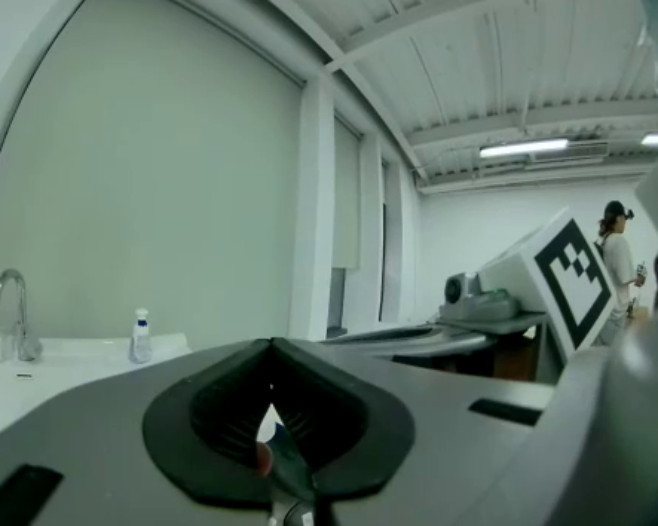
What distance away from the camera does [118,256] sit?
0.57 metres

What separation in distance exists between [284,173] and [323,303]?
85.1cm

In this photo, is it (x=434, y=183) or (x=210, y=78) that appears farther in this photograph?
(x=434, y=183)

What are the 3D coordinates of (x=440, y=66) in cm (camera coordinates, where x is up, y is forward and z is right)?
(171.5, 158.8, 113.7)

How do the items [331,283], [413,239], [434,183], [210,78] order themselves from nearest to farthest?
[210,78] < [331,283] < [413,239] < [434,183]

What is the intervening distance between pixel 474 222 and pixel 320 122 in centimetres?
336.8

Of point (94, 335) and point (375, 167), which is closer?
point (94, 335)

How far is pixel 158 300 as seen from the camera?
2.324 ft

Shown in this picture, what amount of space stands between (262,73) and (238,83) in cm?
26.6

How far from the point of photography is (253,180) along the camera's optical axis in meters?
1.09

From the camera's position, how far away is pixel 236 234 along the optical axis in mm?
1020

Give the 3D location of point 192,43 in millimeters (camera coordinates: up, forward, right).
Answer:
(1126, 677, -628)

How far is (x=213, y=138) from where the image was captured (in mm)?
863

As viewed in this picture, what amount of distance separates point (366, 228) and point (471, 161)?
2781 mm

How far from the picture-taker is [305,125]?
4.617 ft

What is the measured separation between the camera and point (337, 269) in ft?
7.04

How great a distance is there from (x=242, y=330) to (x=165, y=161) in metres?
0.89

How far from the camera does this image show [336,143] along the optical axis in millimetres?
1879

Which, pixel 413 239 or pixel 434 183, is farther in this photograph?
pixel 434 183

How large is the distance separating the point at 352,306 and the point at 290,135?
62.69 inches

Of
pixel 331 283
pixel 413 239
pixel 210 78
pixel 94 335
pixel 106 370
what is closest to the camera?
pixel 106 370

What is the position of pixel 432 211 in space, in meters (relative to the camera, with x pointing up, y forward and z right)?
(0.856, 3.895, 1.854)

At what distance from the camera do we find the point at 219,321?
955mm
